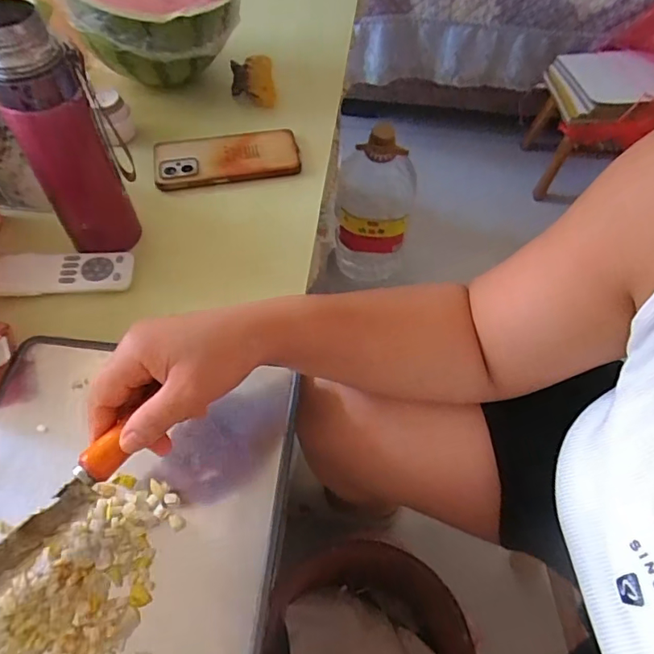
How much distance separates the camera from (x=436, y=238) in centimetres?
142.6

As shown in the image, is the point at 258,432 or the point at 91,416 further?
the point at 258,432

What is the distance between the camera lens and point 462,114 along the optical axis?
4.388 ft

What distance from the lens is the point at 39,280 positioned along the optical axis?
46.5cm

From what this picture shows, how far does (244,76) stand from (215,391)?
0.474 m

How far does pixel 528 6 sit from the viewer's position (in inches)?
44.32

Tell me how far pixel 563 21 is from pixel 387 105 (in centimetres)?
43.3

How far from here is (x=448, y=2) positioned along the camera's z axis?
1.149 metres

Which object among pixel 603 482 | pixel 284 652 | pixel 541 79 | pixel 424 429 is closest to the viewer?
pixel 603 482

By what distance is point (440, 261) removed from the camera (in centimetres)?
143.8

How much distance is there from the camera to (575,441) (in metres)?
0.354

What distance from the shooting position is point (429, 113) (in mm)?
1331

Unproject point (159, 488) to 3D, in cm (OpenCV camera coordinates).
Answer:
(-12.0, 11.6, 36.1)

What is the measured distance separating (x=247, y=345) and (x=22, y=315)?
0.274 m

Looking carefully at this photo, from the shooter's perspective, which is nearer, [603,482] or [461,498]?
[603,482]

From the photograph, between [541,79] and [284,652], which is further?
[541,79]

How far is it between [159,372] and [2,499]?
0.276m

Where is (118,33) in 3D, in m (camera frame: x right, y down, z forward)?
(-0.224, -0.315, 0.540)

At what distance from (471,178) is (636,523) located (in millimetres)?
1231

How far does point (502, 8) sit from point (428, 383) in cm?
110.9

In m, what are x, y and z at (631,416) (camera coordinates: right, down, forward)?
(0.178, 0.052, 0.294)

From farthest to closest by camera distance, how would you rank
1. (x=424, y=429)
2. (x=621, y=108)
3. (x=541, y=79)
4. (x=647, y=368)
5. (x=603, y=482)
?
(x=541, y=79)
(x=621, y=108)
(x=424, y=429)
(x=603, y=482)
(x=647, y=368)

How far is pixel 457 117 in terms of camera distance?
1.339 metres
